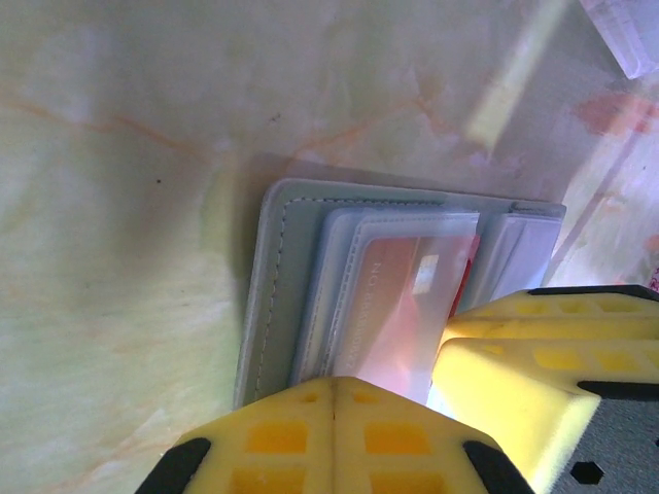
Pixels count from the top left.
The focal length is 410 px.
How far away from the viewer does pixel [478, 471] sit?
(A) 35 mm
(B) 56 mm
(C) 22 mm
B

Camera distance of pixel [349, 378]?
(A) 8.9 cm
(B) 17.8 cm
A

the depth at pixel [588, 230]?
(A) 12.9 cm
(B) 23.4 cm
B

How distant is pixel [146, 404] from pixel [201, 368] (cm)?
1.1 cm.

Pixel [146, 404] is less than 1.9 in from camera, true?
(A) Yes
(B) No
B

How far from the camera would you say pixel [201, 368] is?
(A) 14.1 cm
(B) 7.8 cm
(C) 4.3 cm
B

